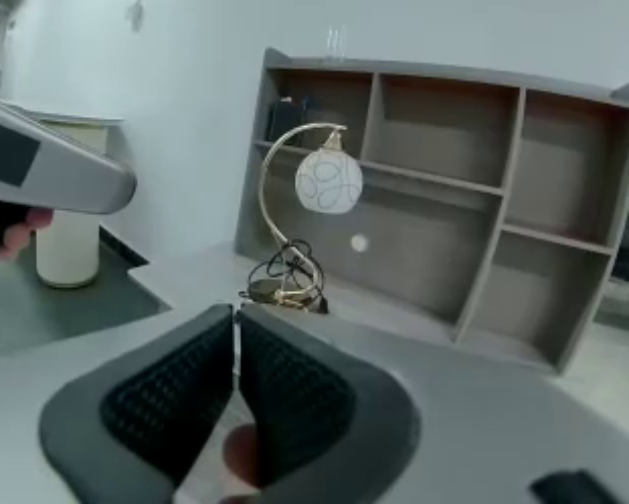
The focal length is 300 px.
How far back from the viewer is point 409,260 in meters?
0.835

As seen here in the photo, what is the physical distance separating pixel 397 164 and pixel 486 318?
1.464ft

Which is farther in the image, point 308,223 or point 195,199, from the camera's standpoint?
point 195,199

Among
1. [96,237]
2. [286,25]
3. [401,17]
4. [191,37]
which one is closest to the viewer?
[401,17]

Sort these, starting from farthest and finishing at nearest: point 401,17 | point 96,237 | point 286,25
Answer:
1. point 96,237
2. point 286,25
3. point 401,17

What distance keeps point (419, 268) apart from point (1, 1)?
222.54 inches

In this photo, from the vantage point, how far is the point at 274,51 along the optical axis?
2.337 feet

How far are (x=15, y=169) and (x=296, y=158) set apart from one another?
838mm

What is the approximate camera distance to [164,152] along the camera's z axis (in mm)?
1150

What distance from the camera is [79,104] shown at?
55.75 inches

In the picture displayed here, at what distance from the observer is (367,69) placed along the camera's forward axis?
0.614 m

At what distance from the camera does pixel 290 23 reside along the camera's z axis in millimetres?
785

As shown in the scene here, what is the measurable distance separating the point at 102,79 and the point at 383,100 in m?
1.597

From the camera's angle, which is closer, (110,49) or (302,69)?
(302,69)

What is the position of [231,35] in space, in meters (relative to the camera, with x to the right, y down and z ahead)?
(-0.269, -0.762, 0.878)

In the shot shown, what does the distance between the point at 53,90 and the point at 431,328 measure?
2.751m

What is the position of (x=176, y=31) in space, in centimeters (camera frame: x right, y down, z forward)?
(-55.6, -91.7, 97.3)

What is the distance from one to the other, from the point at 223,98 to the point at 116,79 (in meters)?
0.830

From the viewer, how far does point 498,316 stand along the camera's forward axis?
0.773 meters

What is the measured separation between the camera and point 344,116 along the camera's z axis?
0.793m

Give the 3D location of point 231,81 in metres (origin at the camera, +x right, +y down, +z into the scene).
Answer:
(-0.275, -0.587, 0.928)

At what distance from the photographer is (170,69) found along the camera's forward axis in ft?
3.394

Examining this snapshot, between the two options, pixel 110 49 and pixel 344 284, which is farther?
pixel 110 49
